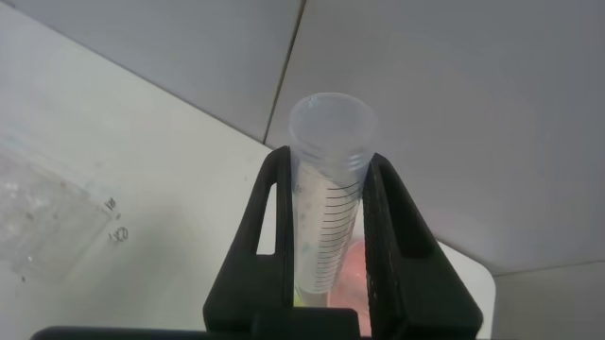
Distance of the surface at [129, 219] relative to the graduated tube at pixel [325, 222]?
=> 30.7 cm
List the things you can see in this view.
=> A capped tube with graduation marks, black gripper fingers, a white surface, a pinkish-red object, a clear plastic item and grey panels.
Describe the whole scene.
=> A black gripper holds a capped, graduated tube upright over a white surface. A pinkish-red object is partly hidden behind the gripper, and something clear and plastic lies off to the left. Plain grey panels fill the background.
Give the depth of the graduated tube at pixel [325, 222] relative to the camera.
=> 12.7 cm
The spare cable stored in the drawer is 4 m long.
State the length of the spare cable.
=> 4 m
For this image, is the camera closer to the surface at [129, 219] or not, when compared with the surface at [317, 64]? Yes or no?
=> no
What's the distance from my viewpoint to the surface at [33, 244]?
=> 31.7 cm
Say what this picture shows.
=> It shows a black gripper holding a translucent capped tube with measurement marks above a white surface.
